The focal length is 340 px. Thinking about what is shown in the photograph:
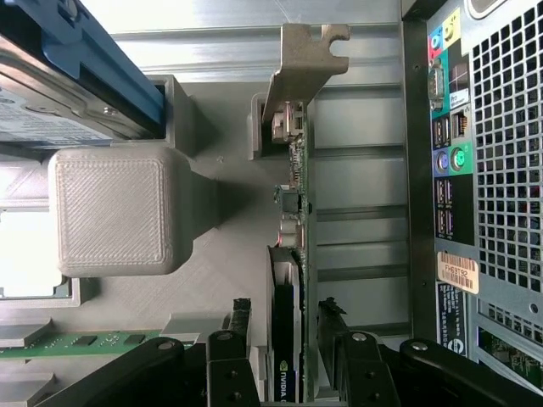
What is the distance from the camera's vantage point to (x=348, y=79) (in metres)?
0.219

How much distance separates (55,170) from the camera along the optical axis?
0.071m

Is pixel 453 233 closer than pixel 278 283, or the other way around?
pixel 278 283

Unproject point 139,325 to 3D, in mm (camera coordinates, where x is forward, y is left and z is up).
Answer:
(212, 84, -75)

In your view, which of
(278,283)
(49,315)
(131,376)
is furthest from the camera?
(49,315)

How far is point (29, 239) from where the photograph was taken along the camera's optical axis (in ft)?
0.632

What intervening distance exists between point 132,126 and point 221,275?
0.107 m

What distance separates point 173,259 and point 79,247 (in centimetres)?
2.0

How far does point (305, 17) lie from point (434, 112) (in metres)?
0.103

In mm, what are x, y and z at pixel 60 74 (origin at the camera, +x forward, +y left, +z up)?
(88, 56, 36)

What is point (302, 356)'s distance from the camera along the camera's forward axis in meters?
0.139

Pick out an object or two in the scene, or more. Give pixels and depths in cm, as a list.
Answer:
- silver end bracket (301, 59): 9.1 cm

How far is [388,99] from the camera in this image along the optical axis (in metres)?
0.219

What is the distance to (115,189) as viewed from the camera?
0.233ft

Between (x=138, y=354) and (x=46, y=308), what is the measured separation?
14.7 cm

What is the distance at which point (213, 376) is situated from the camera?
80 millimetres

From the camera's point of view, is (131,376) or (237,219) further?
(237,219)

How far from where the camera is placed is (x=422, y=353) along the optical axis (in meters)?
0.093
